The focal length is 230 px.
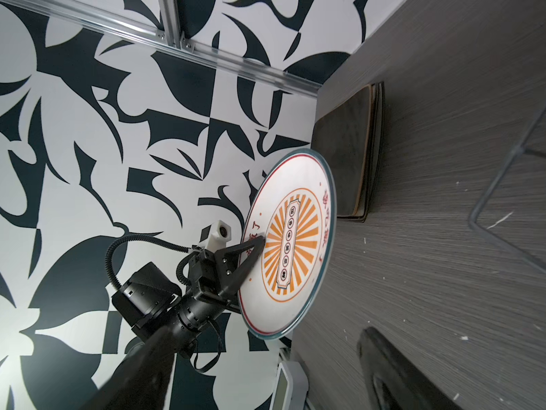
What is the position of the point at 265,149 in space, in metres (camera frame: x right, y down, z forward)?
(-0.023, -0.151, 0.676)

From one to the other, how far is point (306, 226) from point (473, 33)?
11.46 inches

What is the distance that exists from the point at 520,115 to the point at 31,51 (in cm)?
86.8

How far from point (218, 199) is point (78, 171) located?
1.078 ft

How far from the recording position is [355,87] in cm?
49.1

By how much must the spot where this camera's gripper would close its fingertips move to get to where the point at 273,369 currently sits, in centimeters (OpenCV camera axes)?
(0.5, 39.9, 57.2)

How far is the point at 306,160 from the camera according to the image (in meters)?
0.256

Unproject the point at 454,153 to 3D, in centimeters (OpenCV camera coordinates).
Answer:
(21.4, -5.6, 27.6)

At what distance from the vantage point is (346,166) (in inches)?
16.63

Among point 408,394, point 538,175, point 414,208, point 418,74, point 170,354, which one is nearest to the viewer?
point 408,394

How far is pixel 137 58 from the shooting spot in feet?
1.890

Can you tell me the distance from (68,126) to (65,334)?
0.452 m

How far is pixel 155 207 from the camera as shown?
581 millimetres

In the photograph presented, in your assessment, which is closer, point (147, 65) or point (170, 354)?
point (170, 354)

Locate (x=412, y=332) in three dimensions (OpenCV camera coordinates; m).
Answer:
(0.177, 0.152, 0.294)

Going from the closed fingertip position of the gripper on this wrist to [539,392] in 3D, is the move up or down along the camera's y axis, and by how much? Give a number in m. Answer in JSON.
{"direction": "down", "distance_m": 0.088}

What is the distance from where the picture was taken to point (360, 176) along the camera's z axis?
1.230 ft

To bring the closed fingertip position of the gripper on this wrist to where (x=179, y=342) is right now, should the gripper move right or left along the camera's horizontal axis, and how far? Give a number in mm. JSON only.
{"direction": "left", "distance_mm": 129}

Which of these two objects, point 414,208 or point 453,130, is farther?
point 414,208

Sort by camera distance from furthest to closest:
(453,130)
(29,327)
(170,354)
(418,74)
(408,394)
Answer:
(29,327) → (418,74) → (453,130) → (170,354) → (408,394)

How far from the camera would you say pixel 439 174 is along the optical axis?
29.1 cm

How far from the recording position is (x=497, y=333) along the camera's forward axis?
217mm

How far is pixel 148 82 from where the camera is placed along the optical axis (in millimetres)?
583

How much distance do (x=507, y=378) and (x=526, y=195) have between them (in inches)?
6.00

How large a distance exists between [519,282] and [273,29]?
1.923 ft

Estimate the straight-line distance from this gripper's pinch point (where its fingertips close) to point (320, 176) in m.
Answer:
0.164

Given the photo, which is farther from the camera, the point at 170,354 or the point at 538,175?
the point at 538,175
